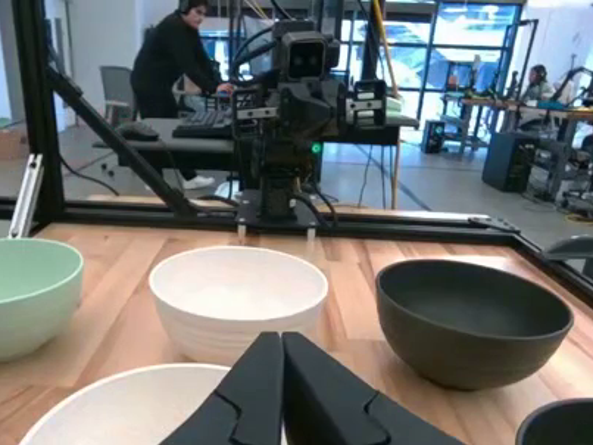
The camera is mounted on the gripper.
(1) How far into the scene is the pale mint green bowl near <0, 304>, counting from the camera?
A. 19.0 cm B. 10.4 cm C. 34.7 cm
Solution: C.
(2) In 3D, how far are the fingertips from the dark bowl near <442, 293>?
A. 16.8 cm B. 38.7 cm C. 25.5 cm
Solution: B.
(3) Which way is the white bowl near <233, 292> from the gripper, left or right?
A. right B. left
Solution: B.
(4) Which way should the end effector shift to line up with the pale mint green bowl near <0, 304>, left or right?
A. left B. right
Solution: A.
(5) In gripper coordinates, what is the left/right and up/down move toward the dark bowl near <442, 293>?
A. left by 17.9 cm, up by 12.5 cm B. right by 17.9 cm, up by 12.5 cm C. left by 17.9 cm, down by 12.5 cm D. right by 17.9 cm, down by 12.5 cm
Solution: D.
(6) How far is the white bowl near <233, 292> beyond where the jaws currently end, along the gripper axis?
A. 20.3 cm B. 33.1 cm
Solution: B.
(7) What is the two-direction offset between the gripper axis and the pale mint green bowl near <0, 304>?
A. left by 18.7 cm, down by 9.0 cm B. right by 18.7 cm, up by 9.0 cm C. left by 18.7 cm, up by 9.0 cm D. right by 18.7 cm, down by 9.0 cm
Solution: A.
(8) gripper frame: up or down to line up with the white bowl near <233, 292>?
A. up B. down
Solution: B.
